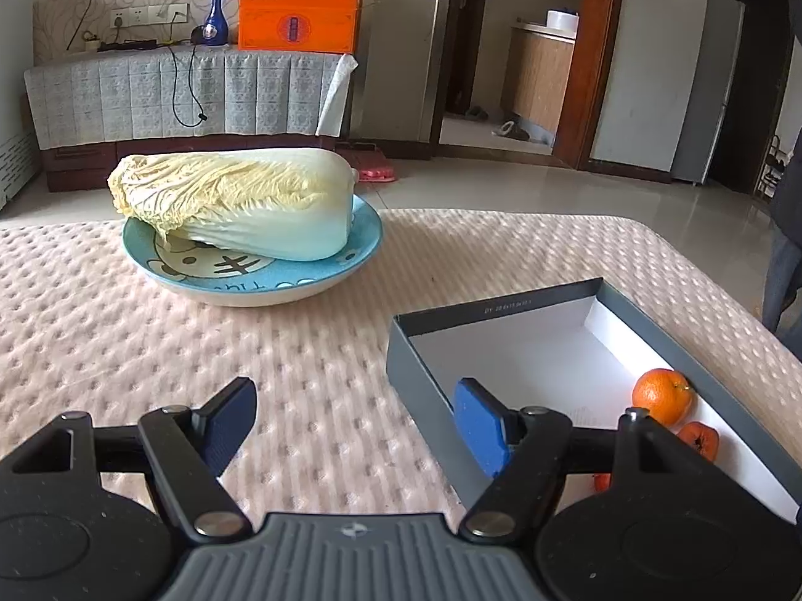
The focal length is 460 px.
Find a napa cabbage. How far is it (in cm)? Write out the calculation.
Location: (234, 202)
Edges: (231, 151), (231, 250)
Size in the image = 250 − 151 = 99 px
Actual size ≈ 7.4 cm
Depth = focal length × actual size ÷ size in the image = 460 × 7.4 ÷ 99 = 34.4 cm
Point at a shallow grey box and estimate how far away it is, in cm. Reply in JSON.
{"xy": [480, 318], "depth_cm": 27.4}
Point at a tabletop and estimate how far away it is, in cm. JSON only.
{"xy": [50, 324], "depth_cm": 26.8}
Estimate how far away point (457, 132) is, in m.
2.802
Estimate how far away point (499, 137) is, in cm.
284.7
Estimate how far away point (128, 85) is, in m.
1.376
